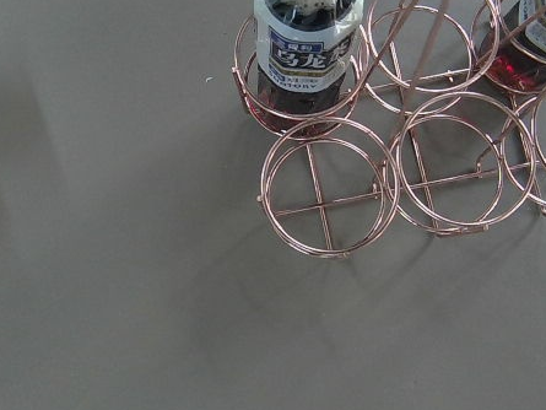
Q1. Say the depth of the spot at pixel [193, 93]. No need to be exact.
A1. roughly 479 millimetres

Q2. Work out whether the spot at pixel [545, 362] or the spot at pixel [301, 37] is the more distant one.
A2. the spot at pixel [545, 362]

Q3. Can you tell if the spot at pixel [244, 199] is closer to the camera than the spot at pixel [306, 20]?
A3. no

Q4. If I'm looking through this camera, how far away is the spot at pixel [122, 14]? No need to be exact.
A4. roughly 490 millimetres

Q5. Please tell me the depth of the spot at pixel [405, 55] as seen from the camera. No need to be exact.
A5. roughly 478 millimetres

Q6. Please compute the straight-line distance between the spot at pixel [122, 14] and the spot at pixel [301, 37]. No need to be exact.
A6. roughly 251 millimetres

